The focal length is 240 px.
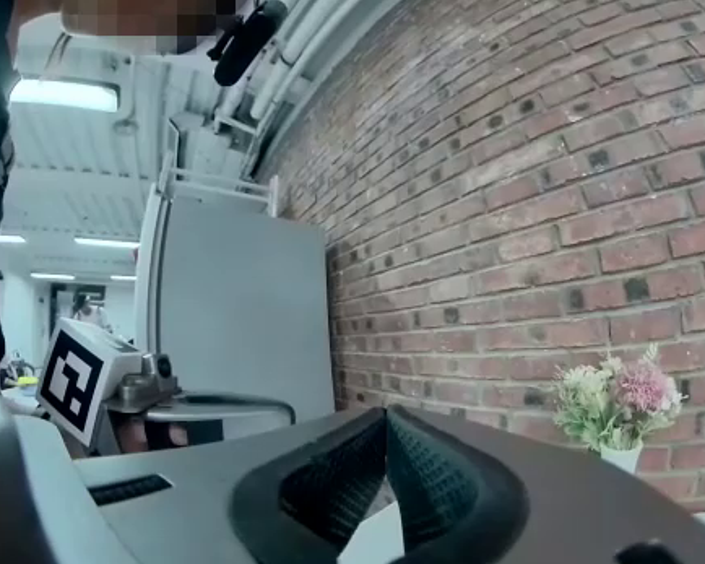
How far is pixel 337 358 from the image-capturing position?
0.929 metres

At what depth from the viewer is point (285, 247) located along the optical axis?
0.810 m

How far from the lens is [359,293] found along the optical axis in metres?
0.837

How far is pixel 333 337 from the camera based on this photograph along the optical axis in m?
0.956

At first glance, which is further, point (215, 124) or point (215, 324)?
point (215, 124)

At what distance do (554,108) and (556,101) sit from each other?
0.019 m

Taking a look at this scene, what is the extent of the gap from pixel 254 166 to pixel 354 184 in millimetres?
1737

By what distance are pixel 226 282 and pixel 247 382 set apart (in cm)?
28.8

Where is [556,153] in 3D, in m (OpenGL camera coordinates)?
(0.400, 0.262, -0.362)

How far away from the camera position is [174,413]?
13.9cm

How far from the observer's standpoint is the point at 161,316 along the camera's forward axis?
0.557 meters

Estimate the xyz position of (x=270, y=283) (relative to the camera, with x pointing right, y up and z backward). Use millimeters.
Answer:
(-254, -5, -756)

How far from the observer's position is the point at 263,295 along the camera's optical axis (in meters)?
0.737

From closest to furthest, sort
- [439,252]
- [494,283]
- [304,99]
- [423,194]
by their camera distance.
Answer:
1. [494,283]
2. [439,252]
3. [423,194]
4. [304,99]

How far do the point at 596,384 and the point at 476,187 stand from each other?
18.27 inches

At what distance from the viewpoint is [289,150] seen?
1.595 m

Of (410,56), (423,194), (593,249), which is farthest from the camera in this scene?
(410,56)

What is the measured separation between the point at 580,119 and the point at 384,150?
599 mm

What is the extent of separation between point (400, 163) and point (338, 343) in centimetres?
67.1

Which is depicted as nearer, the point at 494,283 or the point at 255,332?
the point at 494,283

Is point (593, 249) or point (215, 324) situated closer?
point (593, 249)

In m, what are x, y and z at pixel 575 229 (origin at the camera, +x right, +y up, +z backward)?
(0.402, 0.097, -0.338)

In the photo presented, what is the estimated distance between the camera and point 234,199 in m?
1.371
